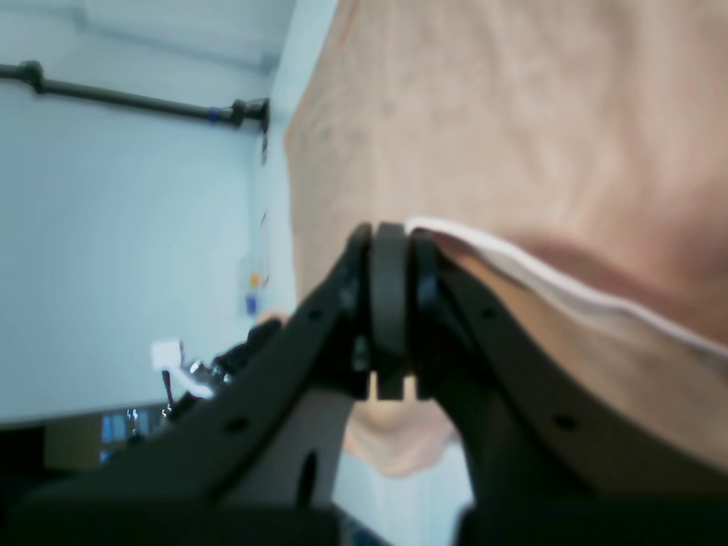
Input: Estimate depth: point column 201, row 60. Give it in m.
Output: It's about 1.006 meters away.
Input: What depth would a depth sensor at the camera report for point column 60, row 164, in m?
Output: Approximately 0.986 meters.
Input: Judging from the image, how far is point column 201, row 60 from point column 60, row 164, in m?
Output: The distance is about 0.392 meters.
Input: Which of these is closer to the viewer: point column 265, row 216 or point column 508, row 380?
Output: Point column 508, row 380 is the nearer one.
